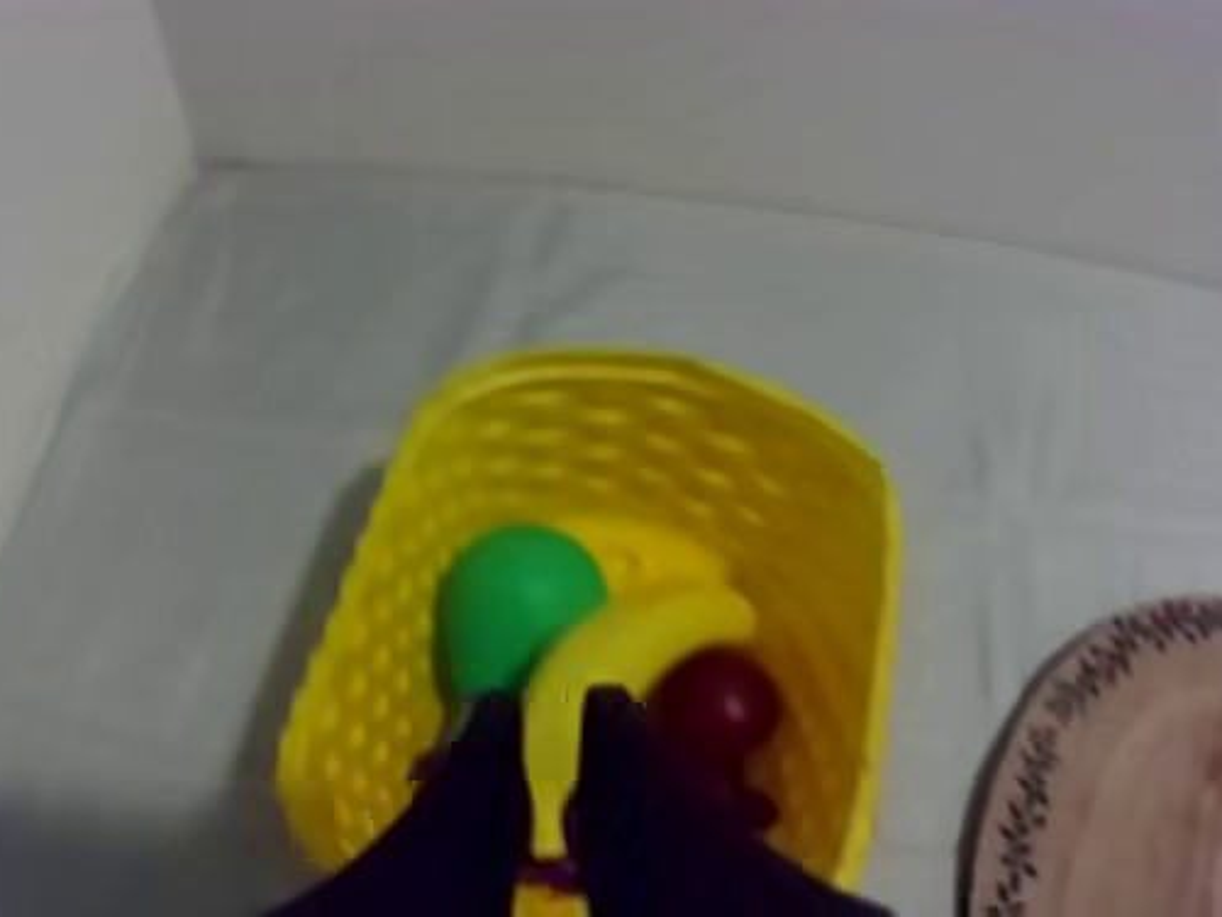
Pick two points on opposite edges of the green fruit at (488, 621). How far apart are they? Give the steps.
Actual size ~ 7.6 cm
Edges: (444, 666), (572, 538)
Size in the image = sqrt((572 - 444)**2 + (666 - 538)**2) = 181 px
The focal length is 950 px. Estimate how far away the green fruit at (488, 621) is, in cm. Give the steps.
Distance from the camera = focal length * actual size / size in the image = 950 * 7.6 / 181 = 39.9 cm
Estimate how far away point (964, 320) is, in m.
0.532
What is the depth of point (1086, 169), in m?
0.510
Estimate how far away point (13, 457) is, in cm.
48.6
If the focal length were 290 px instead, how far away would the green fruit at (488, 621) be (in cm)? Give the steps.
Distance from the camera = focal length * actual size / size in the image = 290 * 7.6 / 181 = 12.2 cm
